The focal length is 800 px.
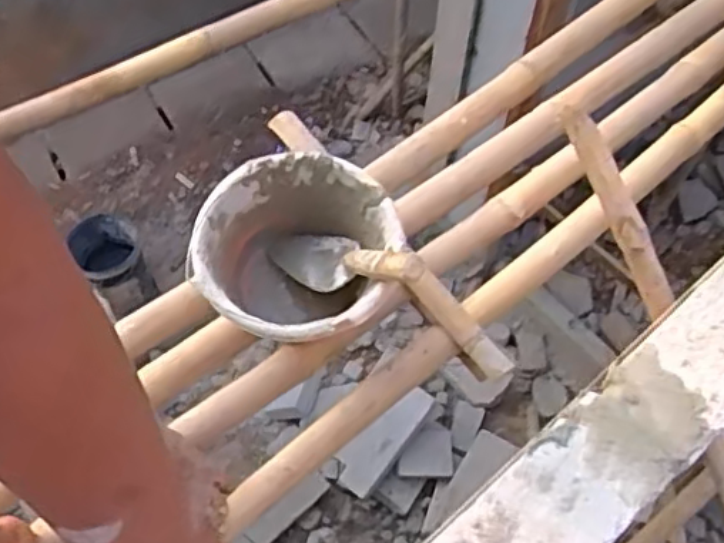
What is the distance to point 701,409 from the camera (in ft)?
1.846

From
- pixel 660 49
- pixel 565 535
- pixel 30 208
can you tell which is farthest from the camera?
pixel 660 49

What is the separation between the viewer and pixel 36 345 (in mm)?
270

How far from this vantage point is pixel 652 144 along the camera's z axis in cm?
138.8

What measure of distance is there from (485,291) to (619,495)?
0.708 meters

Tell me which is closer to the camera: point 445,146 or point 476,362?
point 476,362

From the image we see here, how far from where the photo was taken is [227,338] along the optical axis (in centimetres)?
116.5

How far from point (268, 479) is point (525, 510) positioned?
1.866 feet

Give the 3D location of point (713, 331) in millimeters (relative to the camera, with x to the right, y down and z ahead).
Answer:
(250, 42, 594)

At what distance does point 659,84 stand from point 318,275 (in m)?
0.761

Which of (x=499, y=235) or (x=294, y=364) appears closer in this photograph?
(x=294, y=364)

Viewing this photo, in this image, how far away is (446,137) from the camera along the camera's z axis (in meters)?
1.374

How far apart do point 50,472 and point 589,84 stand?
1.322 meters

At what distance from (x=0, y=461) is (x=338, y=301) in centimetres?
78.6

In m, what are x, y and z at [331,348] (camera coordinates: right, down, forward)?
(-0.043, 0.107, 1.115)

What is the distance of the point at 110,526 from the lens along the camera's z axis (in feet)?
1.111

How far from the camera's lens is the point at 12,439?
0.309m

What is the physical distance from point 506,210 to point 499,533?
2.772ft

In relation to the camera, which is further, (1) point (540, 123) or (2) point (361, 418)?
(1) point (540, 123)

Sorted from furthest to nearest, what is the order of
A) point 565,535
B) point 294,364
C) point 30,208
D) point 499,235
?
point 499,235, point 294,364, point 565,535, point 30,208

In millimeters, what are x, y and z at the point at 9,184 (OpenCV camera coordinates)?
(-121, -30, 266)

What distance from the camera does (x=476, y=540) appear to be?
1.715ft

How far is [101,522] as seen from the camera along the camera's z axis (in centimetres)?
33.7
